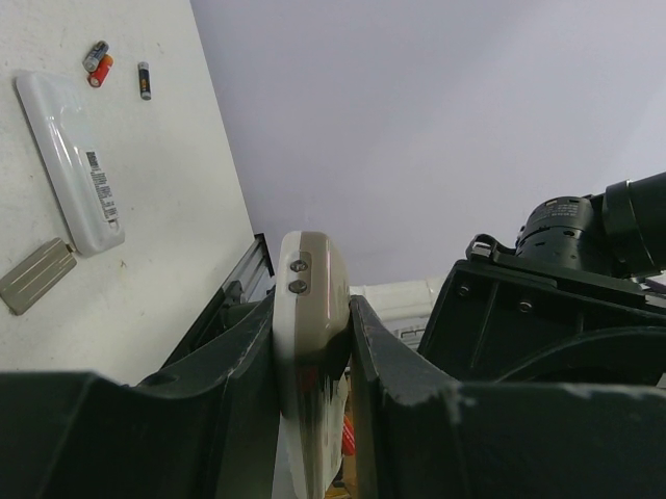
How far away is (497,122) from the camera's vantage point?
73.6 centimetres

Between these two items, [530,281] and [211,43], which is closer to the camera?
[530,281]

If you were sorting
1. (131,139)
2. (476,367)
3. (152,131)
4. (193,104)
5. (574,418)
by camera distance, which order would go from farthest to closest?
(193,104), (152,131), (131,139), (476,367), (574,418)

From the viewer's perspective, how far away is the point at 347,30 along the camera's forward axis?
695 millimetres

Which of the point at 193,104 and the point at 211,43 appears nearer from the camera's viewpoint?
the point at 193,104

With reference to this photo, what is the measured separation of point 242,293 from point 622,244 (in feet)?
1.68

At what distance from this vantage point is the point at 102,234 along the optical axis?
0.31 metres

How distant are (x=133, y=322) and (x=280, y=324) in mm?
301

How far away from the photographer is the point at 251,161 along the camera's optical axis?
77.1 cm

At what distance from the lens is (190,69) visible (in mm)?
606

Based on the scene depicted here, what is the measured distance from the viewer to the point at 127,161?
39.4 cm

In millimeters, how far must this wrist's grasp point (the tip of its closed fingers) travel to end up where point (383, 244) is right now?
679

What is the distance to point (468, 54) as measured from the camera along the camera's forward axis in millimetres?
700

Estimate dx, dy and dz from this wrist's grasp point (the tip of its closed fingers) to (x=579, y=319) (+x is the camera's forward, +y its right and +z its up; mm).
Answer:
(37, 119, -13)

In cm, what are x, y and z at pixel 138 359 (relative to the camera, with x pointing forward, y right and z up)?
(35.7, -16.9, -9.2)

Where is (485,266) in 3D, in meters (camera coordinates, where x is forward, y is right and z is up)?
(0.212, 0.080, -0.006)

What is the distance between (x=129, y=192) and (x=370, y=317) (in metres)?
0.35

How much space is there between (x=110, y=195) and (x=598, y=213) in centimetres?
35.2

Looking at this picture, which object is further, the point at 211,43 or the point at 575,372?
the point at 211,43

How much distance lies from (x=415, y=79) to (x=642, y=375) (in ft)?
2.12

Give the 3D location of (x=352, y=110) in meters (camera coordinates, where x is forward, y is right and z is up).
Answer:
(0.736, 0.038, 0.259)

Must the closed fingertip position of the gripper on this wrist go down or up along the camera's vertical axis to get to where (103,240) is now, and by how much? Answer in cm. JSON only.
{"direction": "up", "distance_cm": 2.7}

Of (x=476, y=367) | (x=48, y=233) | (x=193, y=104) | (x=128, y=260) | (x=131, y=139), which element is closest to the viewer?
(x=476, y=367)

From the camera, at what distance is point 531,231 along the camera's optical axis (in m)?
0.27

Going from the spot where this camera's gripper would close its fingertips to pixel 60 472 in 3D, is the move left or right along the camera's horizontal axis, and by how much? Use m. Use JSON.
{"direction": "left", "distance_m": 0.017}

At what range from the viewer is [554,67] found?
2.307 ft

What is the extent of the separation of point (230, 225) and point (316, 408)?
1.909 feet
